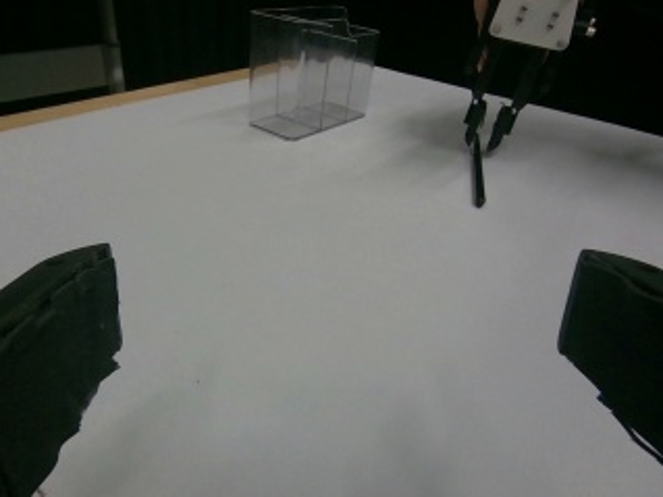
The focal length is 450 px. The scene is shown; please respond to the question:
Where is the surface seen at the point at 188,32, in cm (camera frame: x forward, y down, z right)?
(188.7, -92.9, -61.7)

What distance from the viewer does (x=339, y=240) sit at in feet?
0.942

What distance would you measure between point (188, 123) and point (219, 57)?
5.923 ft

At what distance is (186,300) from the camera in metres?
0.224

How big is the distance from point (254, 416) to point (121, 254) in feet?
0.428

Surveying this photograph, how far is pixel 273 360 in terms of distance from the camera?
7.86 inches

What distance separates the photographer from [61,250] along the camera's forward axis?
0.242m

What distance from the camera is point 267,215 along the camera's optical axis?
0.302 m

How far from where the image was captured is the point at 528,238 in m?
0.319

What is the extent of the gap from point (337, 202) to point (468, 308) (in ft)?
0.409

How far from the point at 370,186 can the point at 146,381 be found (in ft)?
0.759

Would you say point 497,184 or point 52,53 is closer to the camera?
point 497,184

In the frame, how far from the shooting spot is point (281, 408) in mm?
180

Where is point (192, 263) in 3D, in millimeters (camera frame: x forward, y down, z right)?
(250, 8, -79)

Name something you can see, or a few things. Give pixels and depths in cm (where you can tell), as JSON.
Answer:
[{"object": "clear box", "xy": [310, 69]}, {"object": "brush", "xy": [479, 179], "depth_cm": 37.9}]

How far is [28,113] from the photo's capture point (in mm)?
458

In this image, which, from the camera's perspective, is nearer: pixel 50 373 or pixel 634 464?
pixel 50 373

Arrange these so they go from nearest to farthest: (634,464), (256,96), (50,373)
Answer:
1. (50,373)
2. (634,464)
3. (256,96)
